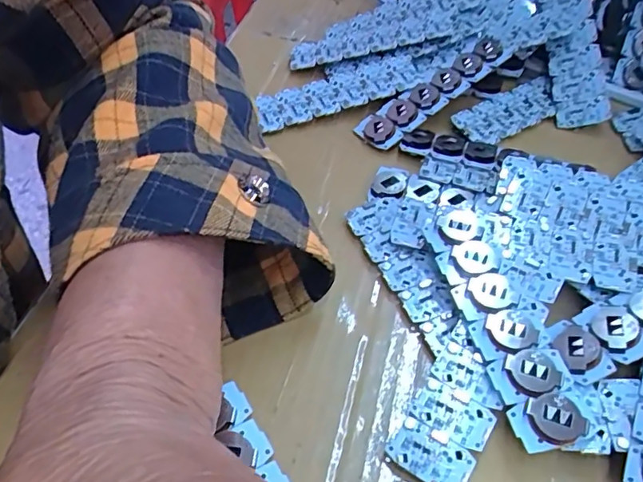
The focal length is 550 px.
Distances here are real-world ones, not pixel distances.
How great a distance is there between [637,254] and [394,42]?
0.665 feet

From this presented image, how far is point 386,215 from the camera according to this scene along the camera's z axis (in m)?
0.275

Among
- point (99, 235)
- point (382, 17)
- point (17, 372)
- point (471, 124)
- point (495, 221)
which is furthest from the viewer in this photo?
point (382, 17)

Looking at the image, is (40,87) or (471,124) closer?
(40,87)

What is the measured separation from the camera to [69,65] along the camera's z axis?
23.1cm

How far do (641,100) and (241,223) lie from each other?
30.0 cm

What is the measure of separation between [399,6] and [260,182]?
9.22 inches

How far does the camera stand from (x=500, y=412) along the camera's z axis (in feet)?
0.674

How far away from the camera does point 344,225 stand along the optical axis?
27.7 centimetres

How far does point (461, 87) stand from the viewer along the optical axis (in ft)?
1.093

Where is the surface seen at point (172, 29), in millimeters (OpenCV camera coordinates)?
(-67, -95, 245)

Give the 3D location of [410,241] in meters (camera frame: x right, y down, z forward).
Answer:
(0.043, 0.000, 0.260)

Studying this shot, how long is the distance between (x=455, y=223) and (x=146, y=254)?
0.469 ft

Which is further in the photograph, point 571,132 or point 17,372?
point 571,132

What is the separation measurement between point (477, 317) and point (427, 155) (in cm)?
11.6

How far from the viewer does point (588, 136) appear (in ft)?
1.101

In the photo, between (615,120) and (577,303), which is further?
(615,120)

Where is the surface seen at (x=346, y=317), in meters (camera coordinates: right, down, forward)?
(0.011, 0.034, 0.244)

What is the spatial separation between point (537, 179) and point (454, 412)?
0.430 feet

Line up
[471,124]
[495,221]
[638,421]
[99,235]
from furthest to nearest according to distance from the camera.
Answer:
[471,124] → [495,221] → [638,421] → [99,235]

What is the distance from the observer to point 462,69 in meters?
0.334

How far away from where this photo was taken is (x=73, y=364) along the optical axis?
0.141m

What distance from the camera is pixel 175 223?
177 mm
